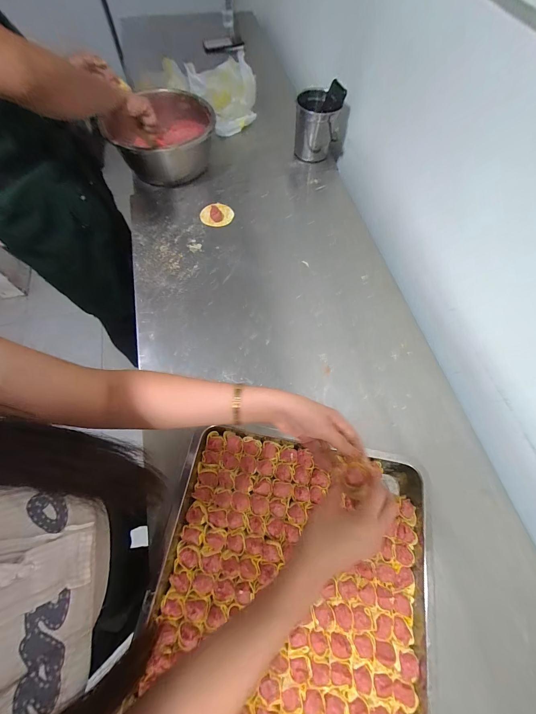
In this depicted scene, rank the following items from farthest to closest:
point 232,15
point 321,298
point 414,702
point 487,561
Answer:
1. point 232,15
2. point 321,298
3. point 487,561
4. point 414,702

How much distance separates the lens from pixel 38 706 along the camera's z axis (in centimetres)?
16.4

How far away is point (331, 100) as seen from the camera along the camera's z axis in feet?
2.58

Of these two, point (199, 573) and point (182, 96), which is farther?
point (182, 96)

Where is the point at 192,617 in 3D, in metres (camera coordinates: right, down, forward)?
(-0.103, 0.355, 0.394)

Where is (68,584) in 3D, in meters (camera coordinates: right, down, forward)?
(-0.137, 0.156, 0.198)

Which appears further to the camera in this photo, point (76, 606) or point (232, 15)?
point (232, 15)

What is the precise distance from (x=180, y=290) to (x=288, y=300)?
0.25 meters

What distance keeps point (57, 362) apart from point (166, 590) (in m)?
0.36

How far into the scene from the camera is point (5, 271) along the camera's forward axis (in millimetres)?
1447

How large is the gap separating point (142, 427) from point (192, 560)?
22.6cm

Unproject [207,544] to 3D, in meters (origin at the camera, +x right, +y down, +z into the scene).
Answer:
(-0.091, 0.281, 0.432)

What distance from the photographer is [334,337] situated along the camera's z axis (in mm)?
620

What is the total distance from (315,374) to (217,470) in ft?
0.85

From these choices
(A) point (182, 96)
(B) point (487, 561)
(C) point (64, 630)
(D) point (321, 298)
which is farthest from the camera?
(A) point (182, 96)

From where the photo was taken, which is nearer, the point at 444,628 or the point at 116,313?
the point at 444,628

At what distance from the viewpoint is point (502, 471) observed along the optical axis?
1.901ft

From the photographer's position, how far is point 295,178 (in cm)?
81.4

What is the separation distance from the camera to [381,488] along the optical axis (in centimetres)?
31.7

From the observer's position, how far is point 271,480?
469 mm

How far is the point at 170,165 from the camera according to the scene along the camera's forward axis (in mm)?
762

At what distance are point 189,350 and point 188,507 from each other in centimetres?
29.4

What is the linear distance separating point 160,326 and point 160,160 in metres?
0.47
